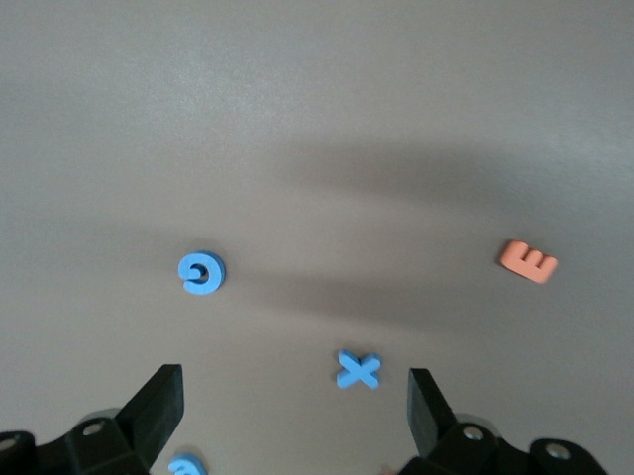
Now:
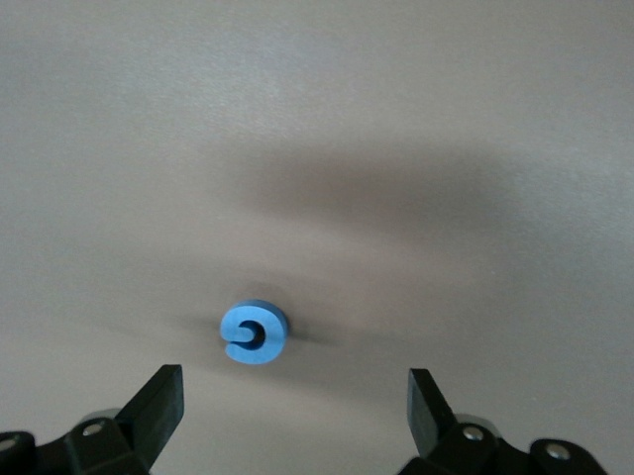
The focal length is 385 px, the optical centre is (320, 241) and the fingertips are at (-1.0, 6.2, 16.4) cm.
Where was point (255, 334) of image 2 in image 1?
[201, 273]
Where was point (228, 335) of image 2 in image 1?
[183, 275]
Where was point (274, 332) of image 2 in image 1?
[214, 271]
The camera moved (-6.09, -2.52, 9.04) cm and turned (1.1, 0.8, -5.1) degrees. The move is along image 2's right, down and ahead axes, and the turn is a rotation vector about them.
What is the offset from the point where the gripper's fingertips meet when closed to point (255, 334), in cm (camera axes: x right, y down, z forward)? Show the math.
Match in image 1: (201, 273)
Lens distortion: small
With the camera's turn undone = (201, 273) rotated by (-1.1, -0.8, 5.1) degrees = (192, 270)
Shift in y = 270 - 334 = -64 px
Pixels from centre = 270 - 241 = 29 px
Depth = (focal length * move down - pixels from centre * move ahead) / shift = (385 * (-2.52) - 29 * 9.04) / (-64) = (-970.2 - 262.16) / (-64) = -1232.36 / (-64) = 19.3 cm
Right of the camera = (x - centre x) * depth / focal length = (255 - 320) * 19.3 / 385 = -3.3 cm
Down from the camera = (y - centre y) * depth / focal length = (334 - 241) * 19.3 / 385 = 4.7 cm
From the fingertips = (right, down, depth) - fingertips = (-3.3, 4.7, 19.3) - (-1.0, 6.2, 16.4) = (-2.3, -1.5, 2.9) cm
Between the fingers? no
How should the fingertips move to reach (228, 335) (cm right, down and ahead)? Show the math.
Match in image 1: (183, 275)
Lens distortion: small
With the camera's turn undone = (183, 275) rotated by (-1.1, -0.8, 5.1) degrees = (174, 270)
Shift in y = 270 - 335 = -65 px
Pixels from centre = 270 - 241 = 29 px
Depth = (focal length * move down - pixels from centre * move ahead) / shift = (385 * (-2.52) - 29 * 9.04) / (-65) = (-970.2 - 262.16) / (-65) = -1232.36 / (-65) = 19.0 cm
Right of the camera = (x - centre x) * depth / focal length = (228 - 320) * 19.0 / 385 = -4.5 cm
Down from the camera = (y - centre y) * depth / focal length = (335 - 241) * 19.0 / 385 = 4.6 cm
From the fingertips = (right, down, depth) - fingertips = (-4.5, 4.6, 19.0) - (-1.0, 6.2, 16.4) = (-3.5, -1.6, 2.6) cm
Between the fingers? no
